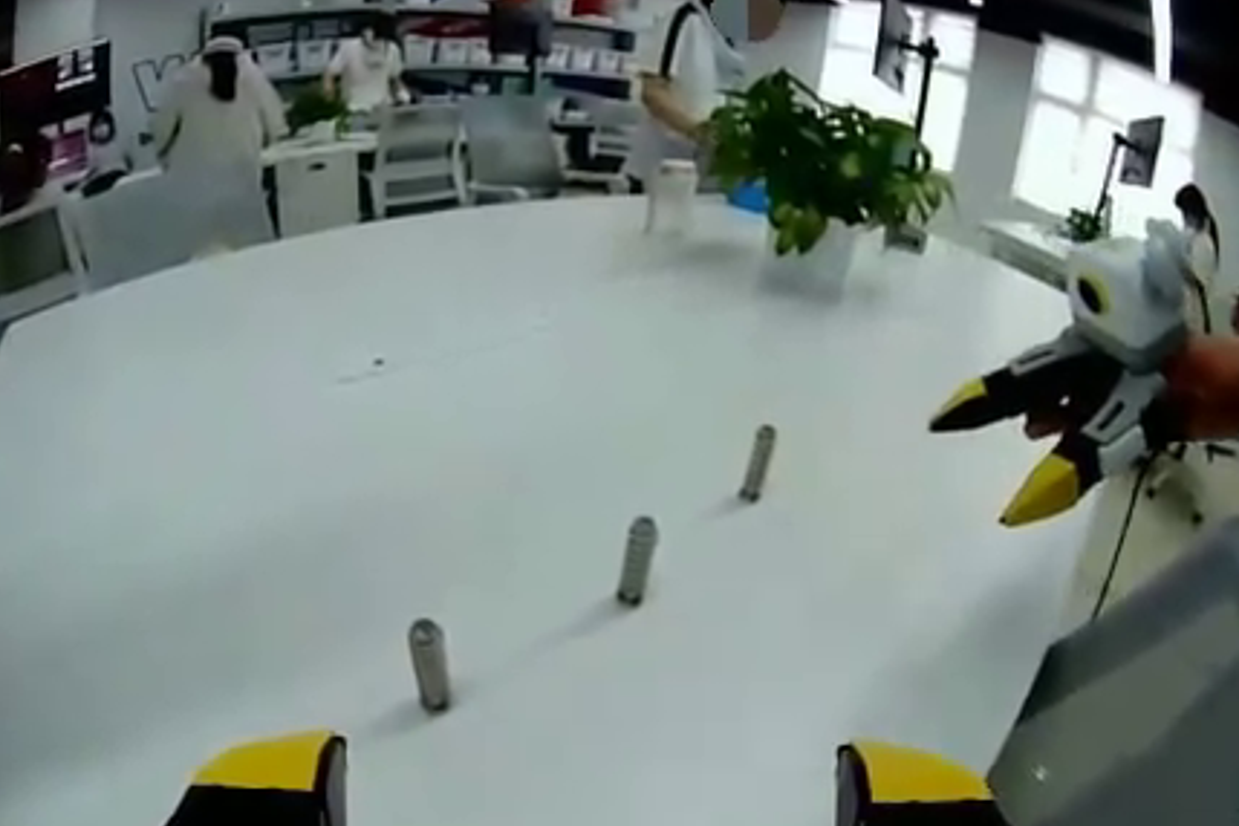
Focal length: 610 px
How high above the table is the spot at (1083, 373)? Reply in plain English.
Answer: Its height is 169 mm.
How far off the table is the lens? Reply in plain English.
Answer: It's 259 mm up.
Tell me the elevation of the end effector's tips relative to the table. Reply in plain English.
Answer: I'd estimate 146 mm.
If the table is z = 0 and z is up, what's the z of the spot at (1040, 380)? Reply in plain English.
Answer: Its height is 156 mm.
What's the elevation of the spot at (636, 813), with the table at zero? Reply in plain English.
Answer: It's 0 mm up.
